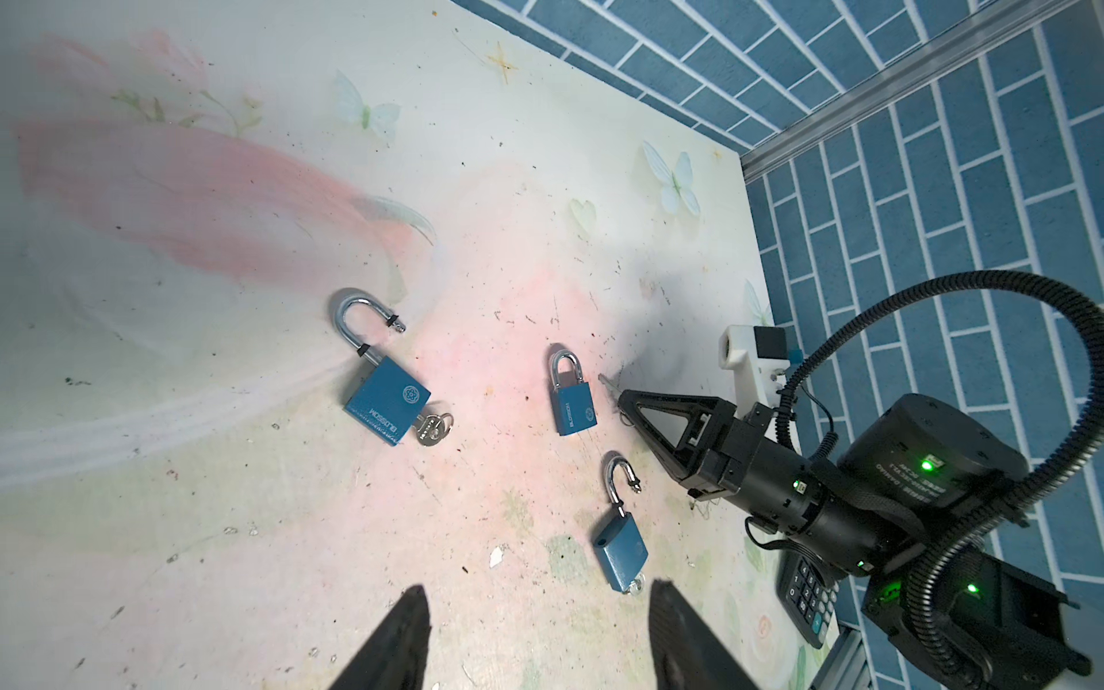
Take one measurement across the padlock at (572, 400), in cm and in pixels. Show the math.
Physical span ~ 6.6 cm
Edge pixels: (563, 350), (578, 431)
Span in the image = sqrt((578 - 563)**2 + (431 - 350)**2) = 82 px
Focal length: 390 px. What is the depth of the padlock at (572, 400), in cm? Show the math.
Distance = focal length * physical span / span in the image = 390 * 6.6 / 82 = 31.4 cm
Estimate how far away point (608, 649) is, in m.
0.308
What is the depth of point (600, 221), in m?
0.384
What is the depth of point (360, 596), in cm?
21.2
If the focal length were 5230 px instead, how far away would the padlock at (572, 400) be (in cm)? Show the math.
Distance = focal length * physical span / span in the image = 5230 * 6.6 / 82 = 421.0 cm
